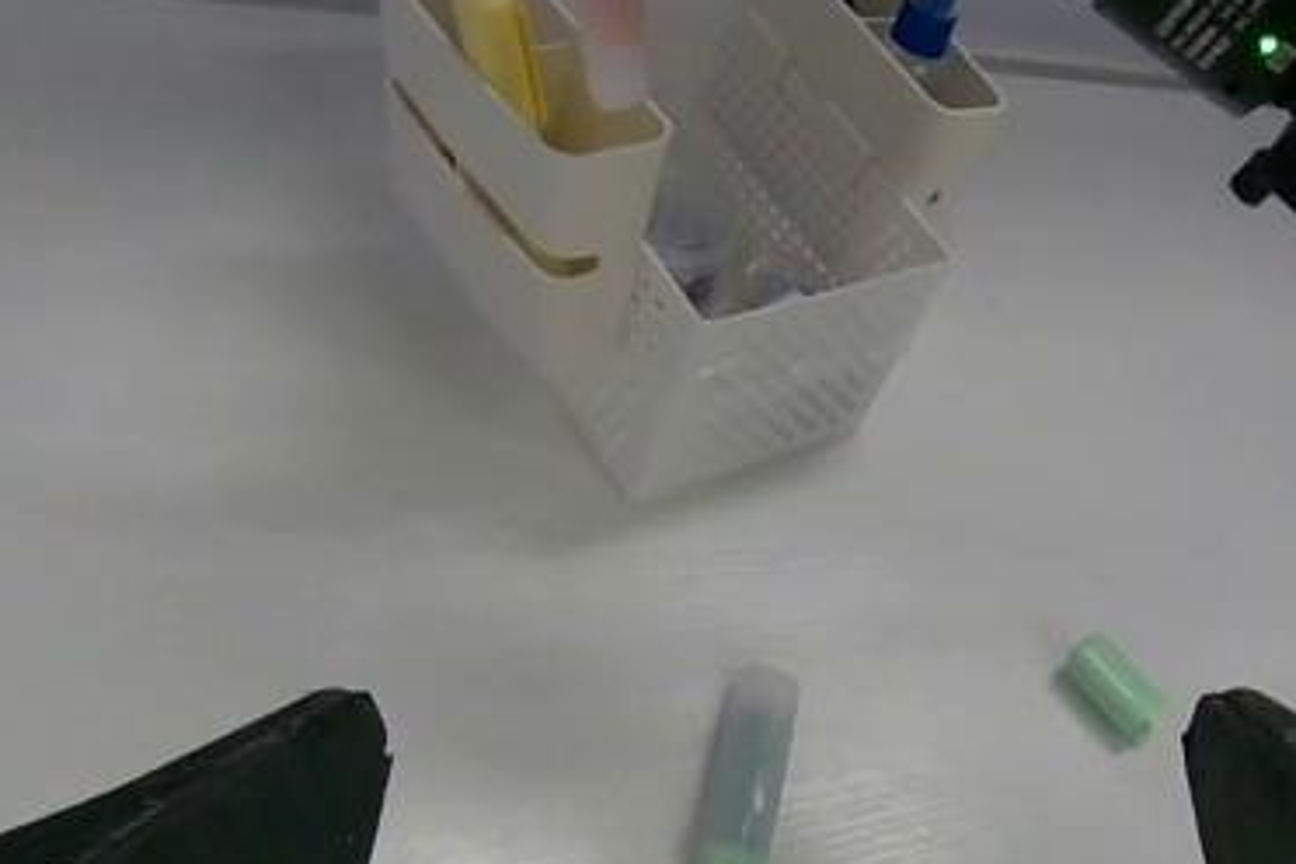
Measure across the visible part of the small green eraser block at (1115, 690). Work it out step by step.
Actual span ≈ 4.2 cm
Edges: (1074, 649), (1151, 726)
Span in the image = √((1151 − 1074)² + (726 − 649)²) = 109 px
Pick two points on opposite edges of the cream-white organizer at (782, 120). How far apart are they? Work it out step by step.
Actual span ≈ 18.7 cm
Edges: (416, 216), (921, 216)
Span in the image = 921 − 416 = 505 px
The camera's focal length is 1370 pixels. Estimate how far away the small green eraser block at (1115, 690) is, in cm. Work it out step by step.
Distance = focal length × actual span / span in the image = 1370 × 4.2 / 109 = 52.8 cm
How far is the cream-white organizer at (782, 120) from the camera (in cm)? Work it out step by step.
Distance = focal length × actual span / span in the image = 1370 × 18.7 / 505 = 50.7 cm
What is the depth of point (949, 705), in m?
0.518
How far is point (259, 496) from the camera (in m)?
0.467
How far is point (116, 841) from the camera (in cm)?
9.9
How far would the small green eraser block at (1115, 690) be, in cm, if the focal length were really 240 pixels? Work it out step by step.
Distance = focal length × actual span / span in the image = 240 × 4.2 / 109 = 9.2 cm
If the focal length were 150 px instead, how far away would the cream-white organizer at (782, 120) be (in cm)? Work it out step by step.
Distance = focal length × actual span / span in the image = 150 × 18.7 / 505 = 5.6 cm
